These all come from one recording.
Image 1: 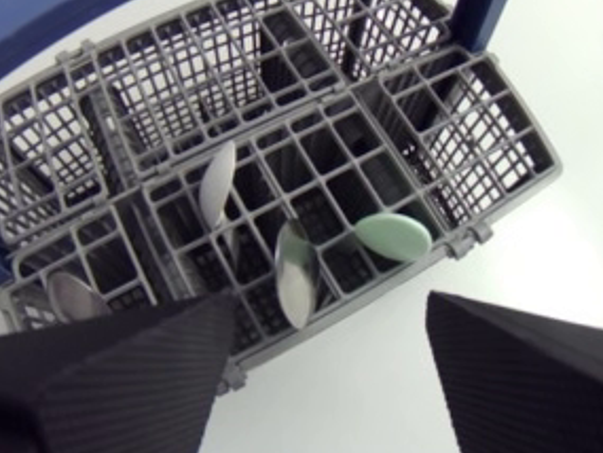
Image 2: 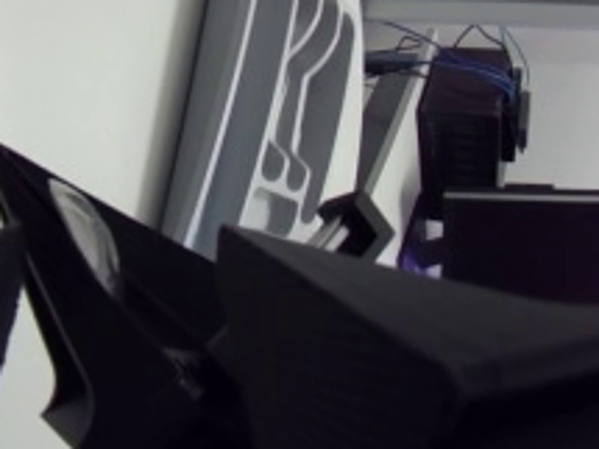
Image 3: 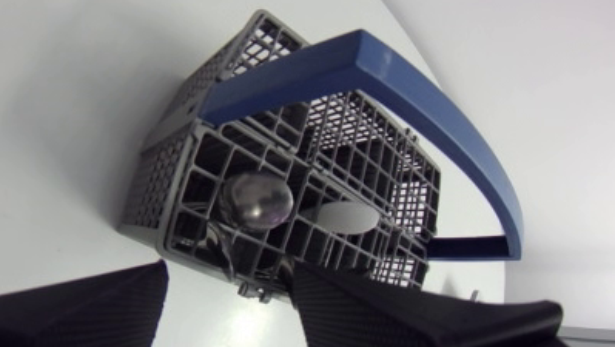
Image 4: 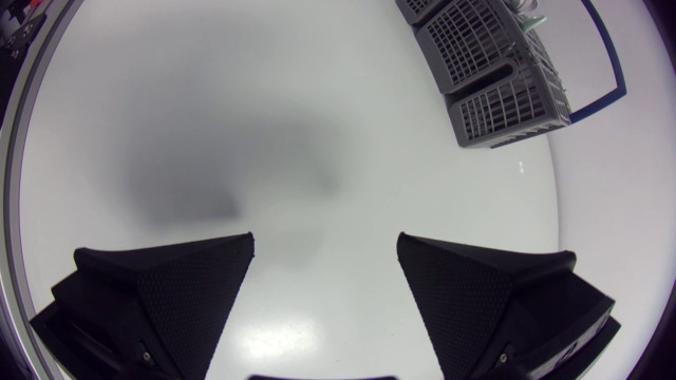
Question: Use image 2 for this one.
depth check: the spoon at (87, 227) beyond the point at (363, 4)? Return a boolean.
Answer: false

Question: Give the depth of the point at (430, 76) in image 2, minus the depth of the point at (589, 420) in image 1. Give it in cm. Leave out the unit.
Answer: 139.1

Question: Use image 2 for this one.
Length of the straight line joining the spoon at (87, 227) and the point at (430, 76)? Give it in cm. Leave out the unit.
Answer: 137.8

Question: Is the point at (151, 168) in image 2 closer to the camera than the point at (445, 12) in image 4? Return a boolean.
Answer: false

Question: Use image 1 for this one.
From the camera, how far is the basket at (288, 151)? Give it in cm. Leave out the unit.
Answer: 17.5

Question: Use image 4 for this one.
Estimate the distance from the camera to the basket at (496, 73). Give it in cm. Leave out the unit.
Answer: 16.8

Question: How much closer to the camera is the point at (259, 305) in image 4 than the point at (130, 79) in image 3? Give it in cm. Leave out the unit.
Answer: 11.1

